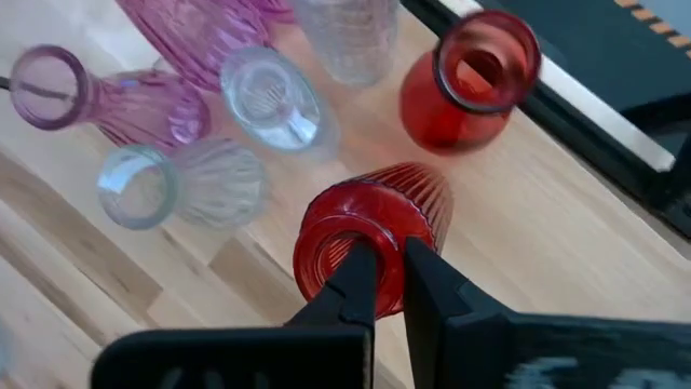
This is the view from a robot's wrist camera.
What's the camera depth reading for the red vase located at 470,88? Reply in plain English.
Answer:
Around 146 mm.
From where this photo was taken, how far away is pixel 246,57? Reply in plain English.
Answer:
Its depth is about 187 mm.
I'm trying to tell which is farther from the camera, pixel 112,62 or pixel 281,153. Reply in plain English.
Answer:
Pixel 112,62.
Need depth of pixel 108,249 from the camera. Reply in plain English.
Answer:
326 mm.
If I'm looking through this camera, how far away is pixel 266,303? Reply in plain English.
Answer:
About 311 mm from the camera.
